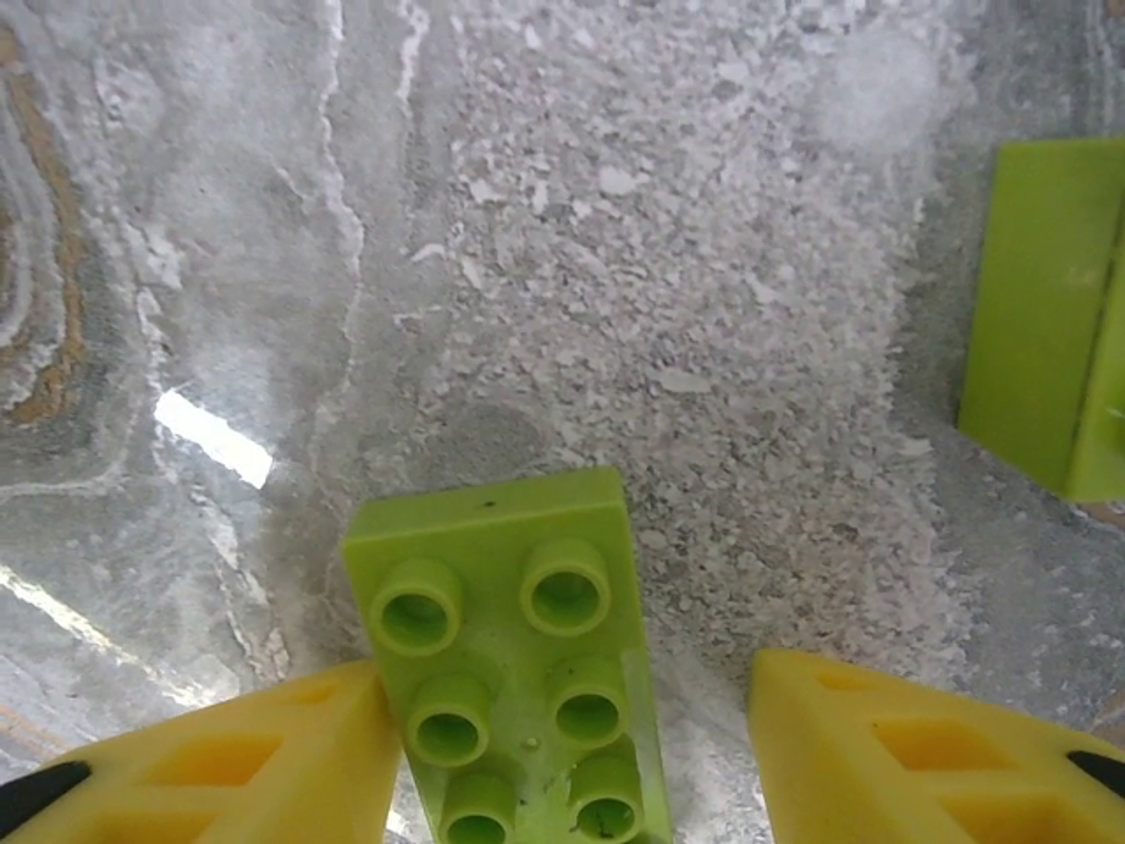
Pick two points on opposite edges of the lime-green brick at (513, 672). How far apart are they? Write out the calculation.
Physical size ≈ 3.0 cm
Endpoints: (387, 692), (646, 653)
Size in the image = √((646 − 387)² + (692 − 653)²) = 262 px
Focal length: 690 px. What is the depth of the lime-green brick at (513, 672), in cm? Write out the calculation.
Distance = focal length × physical size ÷ size in the image = 690 × 3.0 ÷ 262 = 7.9 cm
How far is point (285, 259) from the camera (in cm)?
7.2
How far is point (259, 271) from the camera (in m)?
0.073
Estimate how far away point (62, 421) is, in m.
0.078
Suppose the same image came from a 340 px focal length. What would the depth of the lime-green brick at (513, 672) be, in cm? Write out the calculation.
Distance = focal length × physical size ÷ size in the image = 340 × 3.0 ÷ 262 = 3.9 cm
